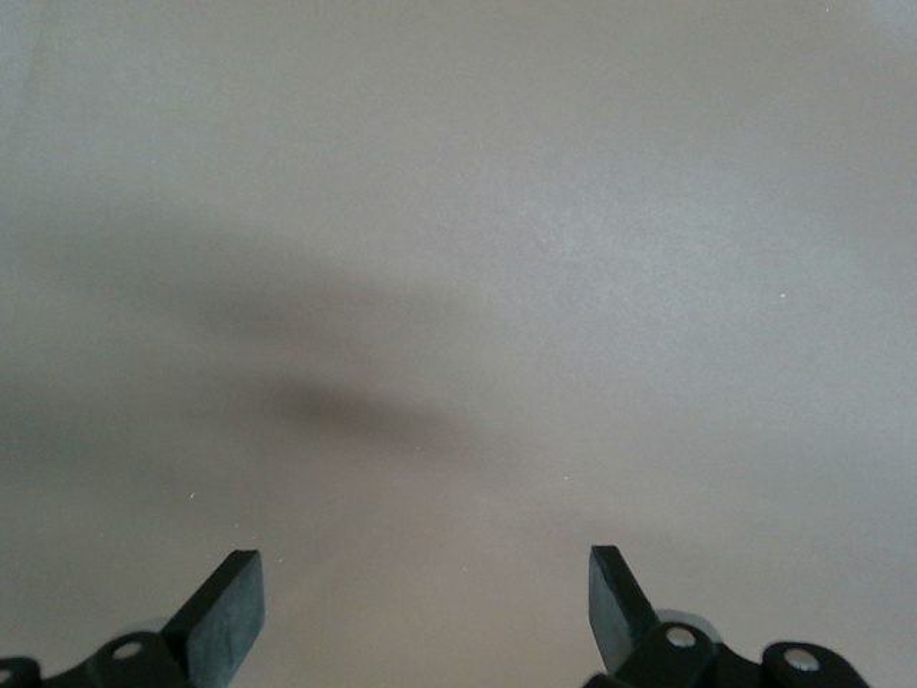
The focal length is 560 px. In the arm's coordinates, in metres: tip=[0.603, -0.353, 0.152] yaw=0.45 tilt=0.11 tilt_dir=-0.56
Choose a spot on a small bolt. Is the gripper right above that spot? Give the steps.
Small bolt: at (797, 658)
Where the gripper would land: (429, 409)
Error right in the picture ≈ 0.065 m
Error up in the picture ≈ 0.020 m (measured parallel to the ground, though from here the point appears below the landing spot)
Picture right, in the arm's axes = (cos(yaw), sin(yaw)) = (cos(0.45), sin(0.45)) = (0.900, 0.435)
Picture up, in the arm's axes = (-sin(yaw), cos(yaw)) = (-0.435, 0.900)
Move = error right × picture right + error up × picture up = 0.065 × (0.900, 0.435) + 0.020 × (-0.435, 0.900) = (0.050, 0.046) m
Target = tip + move = (0.603, -0.353) + (0.050, 0.046) = (0.653, -0.307) m
Length of the move = √(0.050² + 0.046²) = 0.068 m
Lined up (within 0.02 m)? 0.068 ≥ 0.02, so no
